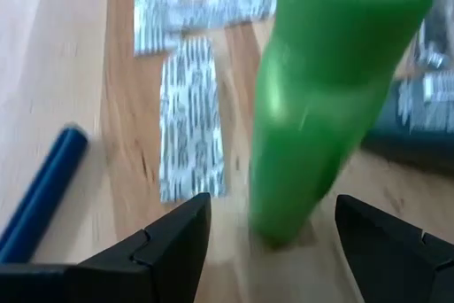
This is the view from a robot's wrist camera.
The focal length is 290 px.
### sideways + vertical offset from gripper axis to the small green bottle
(in cm)
right 1 cm, up 4 cm

### Check: the blue razor lies to the left of the end effector? Return a boolean.
true

